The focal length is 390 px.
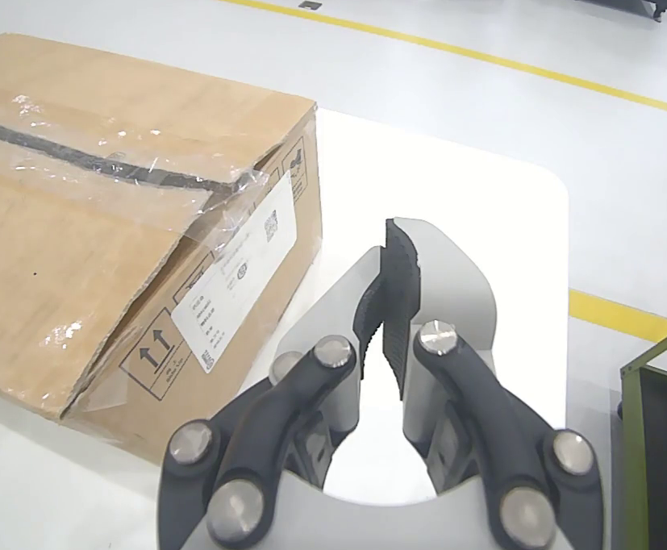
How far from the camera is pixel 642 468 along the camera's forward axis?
68.1 centimetres

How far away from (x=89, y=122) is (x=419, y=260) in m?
0.235

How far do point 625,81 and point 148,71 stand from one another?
2.510 metres

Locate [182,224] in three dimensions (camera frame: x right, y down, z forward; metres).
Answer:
(-0.070, -0.024, 0.189)

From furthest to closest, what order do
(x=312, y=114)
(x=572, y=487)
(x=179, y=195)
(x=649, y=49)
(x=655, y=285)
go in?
(x=649, y=49) → (x=655, y=285) → (x=312, y=114) → (x=179, y=195) → (x=572, y=487)

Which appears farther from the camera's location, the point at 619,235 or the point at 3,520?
the point at 619,235

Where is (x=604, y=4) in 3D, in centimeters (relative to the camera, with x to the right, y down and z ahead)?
(203.3, -206.6, 242.8)

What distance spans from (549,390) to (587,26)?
295.7 centimetres

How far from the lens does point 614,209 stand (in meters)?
1.288

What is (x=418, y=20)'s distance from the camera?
6.689 feet

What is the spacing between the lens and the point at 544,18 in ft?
7.229

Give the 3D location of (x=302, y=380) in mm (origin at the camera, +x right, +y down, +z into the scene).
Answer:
(-7, 21, 83)

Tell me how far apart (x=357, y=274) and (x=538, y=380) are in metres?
0.285

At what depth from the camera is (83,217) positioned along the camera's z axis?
0.645ft

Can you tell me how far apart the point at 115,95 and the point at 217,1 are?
2.290m

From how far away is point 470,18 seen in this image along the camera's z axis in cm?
210.7

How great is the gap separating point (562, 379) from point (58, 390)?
35.1 centimetres

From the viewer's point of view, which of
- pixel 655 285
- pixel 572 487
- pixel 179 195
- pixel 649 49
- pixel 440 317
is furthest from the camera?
pixel 649 49

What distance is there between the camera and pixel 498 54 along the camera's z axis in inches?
73.84

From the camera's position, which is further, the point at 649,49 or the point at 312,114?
the point at 649,49

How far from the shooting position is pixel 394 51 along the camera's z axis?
1.832 meters

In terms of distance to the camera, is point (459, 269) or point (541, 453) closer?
point (541, 453)

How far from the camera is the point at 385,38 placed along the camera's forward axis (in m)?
1.900
